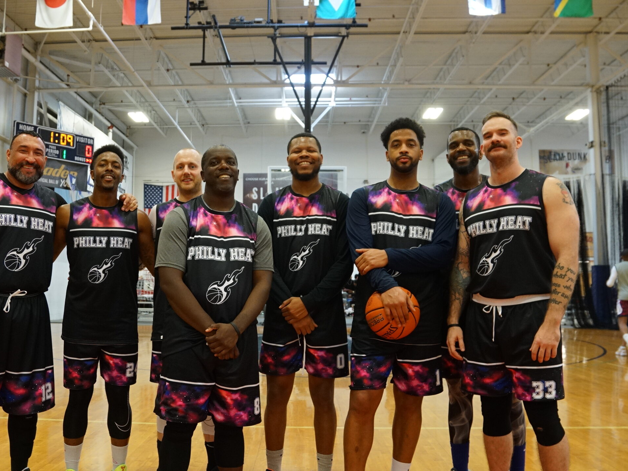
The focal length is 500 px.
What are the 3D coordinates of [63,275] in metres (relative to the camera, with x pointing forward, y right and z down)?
(13.89, -7.24, 1.17)

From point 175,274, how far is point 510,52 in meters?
11.9

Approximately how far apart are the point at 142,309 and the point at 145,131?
8.25 m

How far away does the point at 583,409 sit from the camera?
450 cm

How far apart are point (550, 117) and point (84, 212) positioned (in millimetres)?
15514

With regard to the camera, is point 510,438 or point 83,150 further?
point 83,150

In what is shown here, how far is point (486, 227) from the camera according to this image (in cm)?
232

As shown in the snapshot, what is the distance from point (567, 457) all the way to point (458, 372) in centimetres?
67

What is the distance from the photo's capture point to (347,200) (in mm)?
2759

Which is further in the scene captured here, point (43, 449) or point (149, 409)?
point (149, 409)

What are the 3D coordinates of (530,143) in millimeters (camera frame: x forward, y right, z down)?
(18229, 7611, -3256)

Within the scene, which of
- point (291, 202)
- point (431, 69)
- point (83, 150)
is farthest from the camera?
point (431, 69)

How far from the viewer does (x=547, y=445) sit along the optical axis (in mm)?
2146

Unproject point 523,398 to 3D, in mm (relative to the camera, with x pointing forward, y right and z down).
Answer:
(2133, 863, 674)

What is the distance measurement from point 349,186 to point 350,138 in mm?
1816

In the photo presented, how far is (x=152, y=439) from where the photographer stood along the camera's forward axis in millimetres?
3385

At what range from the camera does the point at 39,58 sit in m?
11.8

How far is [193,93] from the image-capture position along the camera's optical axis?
15215 mm

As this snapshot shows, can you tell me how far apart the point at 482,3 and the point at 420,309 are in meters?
6.62

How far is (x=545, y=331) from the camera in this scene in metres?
2.09

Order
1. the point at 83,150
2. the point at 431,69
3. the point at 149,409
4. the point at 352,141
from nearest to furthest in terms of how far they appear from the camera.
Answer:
the point at 149,409
the point at 83,150
the point at 431,69
the point at 352,141

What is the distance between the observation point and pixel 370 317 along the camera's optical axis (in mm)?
2320
